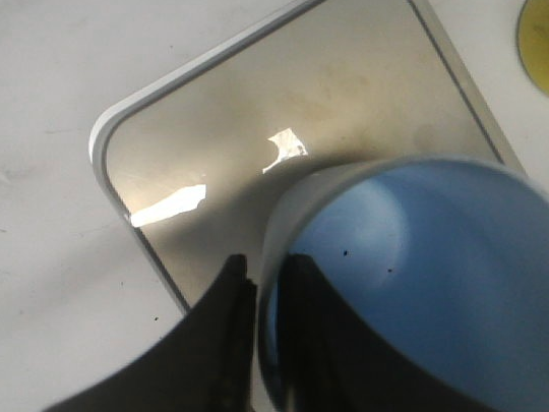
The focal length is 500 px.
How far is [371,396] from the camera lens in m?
0.07

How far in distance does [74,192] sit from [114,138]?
5.1 centimetres

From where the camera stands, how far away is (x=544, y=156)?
24.1 centimetres

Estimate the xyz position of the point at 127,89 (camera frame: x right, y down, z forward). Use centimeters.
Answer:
(-6.5, -5.2, 21.8)

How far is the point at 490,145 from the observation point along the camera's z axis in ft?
0.66

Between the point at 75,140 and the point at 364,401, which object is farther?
the point at 75,140

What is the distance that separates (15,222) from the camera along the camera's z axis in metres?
0.22

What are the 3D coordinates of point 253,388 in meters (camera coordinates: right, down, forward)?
(-0.008, 0.071, 0.202)

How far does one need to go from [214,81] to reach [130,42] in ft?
0.19

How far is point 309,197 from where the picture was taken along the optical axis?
185 millimetres

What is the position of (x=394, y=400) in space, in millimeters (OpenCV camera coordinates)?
(15, 25, 66)

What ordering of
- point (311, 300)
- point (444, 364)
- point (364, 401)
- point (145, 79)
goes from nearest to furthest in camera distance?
point (364, 401) → point (311, 300) → point (444, 364) → point (145, 79)

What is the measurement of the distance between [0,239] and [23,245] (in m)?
0.01

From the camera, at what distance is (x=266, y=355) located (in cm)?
11.6

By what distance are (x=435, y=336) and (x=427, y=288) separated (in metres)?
0.02

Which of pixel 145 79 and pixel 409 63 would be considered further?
pixel 145 79

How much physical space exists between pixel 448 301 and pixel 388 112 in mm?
73

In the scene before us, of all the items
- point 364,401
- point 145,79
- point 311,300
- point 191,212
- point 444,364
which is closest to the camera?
point 364,401

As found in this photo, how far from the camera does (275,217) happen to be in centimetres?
18.9

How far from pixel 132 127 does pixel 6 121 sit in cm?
7.2

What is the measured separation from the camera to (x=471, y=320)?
0.17 meters

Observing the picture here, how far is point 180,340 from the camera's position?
3.22 inches

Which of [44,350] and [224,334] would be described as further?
[44,350]
